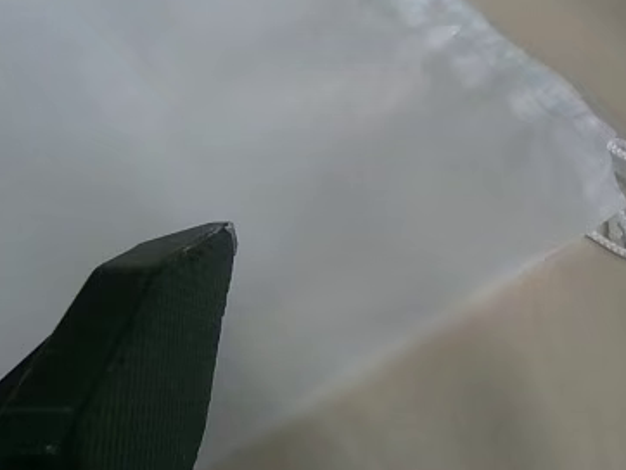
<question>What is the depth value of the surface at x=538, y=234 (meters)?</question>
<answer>0.192 meters</answer>
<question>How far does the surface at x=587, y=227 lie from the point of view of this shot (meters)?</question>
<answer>0.195 meters</answer>
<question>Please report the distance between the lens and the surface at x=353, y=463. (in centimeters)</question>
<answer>14.5 centimeters</answer>
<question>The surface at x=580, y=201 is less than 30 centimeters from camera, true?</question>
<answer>yes</answer>
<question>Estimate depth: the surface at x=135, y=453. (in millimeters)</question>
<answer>70 millimeters</answer>
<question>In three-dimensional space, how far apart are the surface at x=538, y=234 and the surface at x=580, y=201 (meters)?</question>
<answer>0.022 meters</answer>
